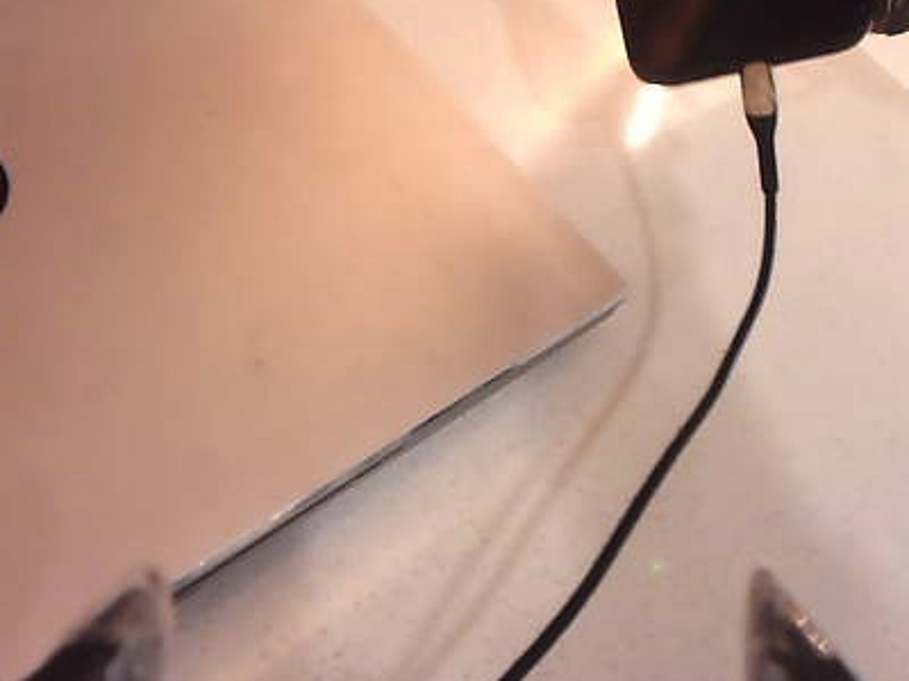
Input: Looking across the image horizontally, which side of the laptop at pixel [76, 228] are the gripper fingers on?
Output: right
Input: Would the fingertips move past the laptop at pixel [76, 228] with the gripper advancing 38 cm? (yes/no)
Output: yes
